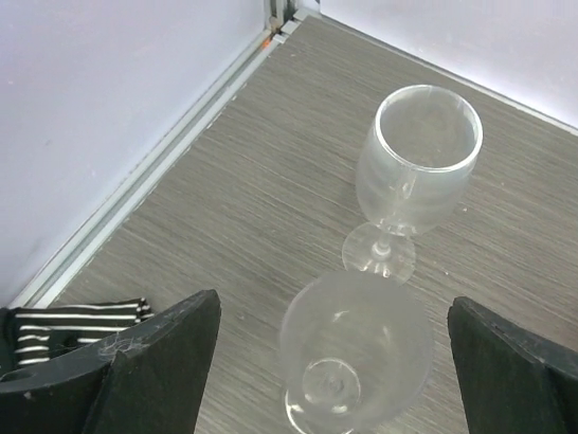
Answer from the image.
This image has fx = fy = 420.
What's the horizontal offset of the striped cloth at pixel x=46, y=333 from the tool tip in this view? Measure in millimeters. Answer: 222 left
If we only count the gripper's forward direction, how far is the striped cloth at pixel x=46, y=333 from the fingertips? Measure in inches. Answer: 2.8
